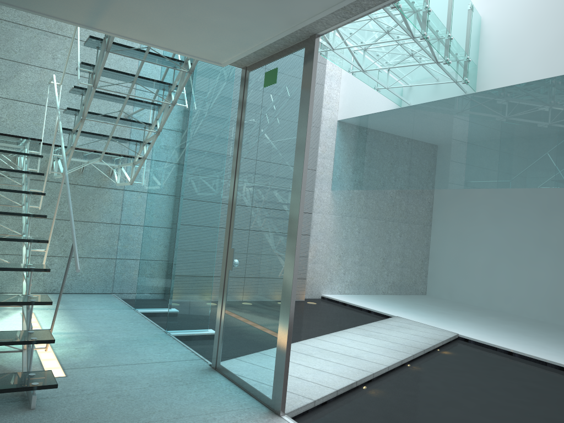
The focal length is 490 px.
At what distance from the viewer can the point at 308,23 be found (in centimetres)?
242

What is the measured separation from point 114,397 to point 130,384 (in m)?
0.23

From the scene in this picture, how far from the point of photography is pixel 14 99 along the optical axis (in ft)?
16.8

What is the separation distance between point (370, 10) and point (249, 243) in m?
1.51

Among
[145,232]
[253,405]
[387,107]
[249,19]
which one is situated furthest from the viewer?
[387,107]

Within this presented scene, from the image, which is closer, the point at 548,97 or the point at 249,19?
the point at 249,19

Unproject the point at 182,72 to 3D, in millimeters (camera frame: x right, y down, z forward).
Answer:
(-815, -996, 3981)

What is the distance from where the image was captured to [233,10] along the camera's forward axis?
237cm

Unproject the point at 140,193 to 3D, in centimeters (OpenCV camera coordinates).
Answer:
(-150, -2, 515)

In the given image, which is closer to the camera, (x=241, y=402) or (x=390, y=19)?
(x=241, y=402)

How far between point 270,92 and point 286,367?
1608mm

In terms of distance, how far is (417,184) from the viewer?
5.98 m

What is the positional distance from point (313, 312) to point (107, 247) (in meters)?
2.59

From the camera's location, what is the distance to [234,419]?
8.01 feet

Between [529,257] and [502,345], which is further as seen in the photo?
[529,257]

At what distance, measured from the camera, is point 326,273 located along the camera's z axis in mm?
7355

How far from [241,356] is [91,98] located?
229 centimetres

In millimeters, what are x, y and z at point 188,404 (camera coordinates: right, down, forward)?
(-494, 1111, 2583)

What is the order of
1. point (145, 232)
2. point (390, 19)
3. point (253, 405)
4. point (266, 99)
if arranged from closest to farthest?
1. point (253, 405)
2. point (266, 99)
3. point (390, 19)
4. point (145, 232)

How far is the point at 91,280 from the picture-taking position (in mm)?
5536

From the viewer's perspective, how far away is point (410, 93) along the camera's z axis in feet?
20.5

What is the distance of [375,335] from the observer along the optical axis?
15.6 feet

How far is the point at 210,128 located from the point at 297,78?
119 cm
